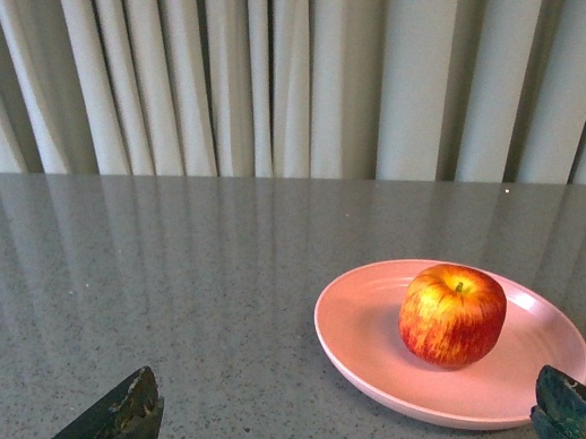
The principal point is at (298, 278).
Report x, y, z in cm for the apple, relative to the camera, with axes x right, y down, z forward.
(10.0, 2.3, 29.1)

